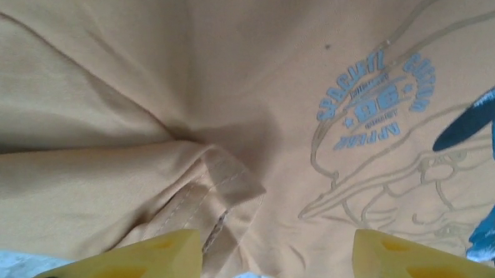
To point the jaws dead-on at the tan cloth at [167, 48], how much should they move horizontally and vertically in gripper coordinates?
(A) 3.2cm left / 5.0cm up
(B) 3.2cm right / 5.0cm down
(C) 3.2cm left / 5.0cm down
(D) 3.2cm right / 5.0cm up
A

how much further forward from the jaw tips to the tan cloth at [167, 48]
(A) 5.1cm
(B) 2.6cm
B

